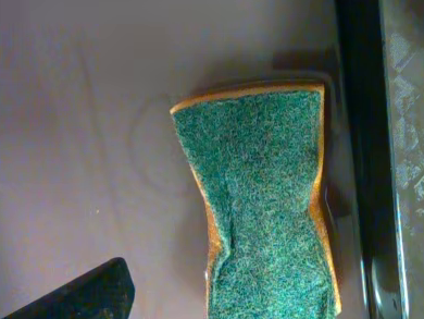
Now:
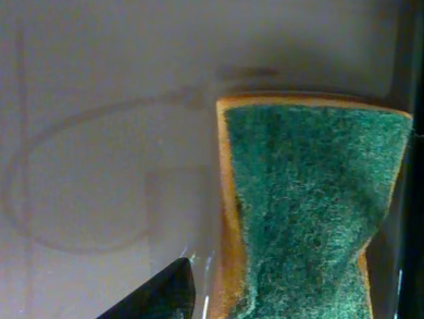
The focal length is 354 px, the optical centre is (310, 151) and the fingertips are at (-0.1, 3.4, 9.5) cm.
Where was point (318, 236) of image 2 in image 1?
[257, 194]
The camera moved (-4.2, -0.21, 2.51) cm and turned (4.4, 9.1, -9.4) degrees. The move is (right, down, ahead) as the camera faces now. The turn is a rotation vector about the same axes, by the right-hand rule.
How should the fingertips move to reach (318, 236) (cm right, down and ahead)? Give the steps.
In image 1: (257, 194)
Lens distortion: small
Without the rotation = (257, 194) rotated by (-4.4, -9.1, 9.4) degrees = (188, 210)
Disparity in x = 188 − 318 = -130 px
Pixels from centre = 188 − 310 = -122 px
Depth = (focal length × move right − pixels from centre × move ahead) ÷ disparity = (354 × (-4.2) − (-122) × 2.51) ÷ (-130) = (-1486.8 − (-306.22)) ÷ (-130) = -1180.58 ÷ (-130) = 9.1 cm
Right of the camera = (x − centre x) × depth ÷ focal length = (318 − 310) × 9.1 ÷ 354 = 0.2 cm
Down from the camera = (y − centre y) × depth ÷ focal length = (236 − 151) × 9.1 ÷ 354 = 2.2 cm
From the fingertips = (right, down, depth) − fingertips = (0.2, 2.2, 9.1) − (-0.1, 3.4, 9.5) = (0.3, -1.2, -0.4) cm
If I closed now, would that point be between the fingertips? maybe
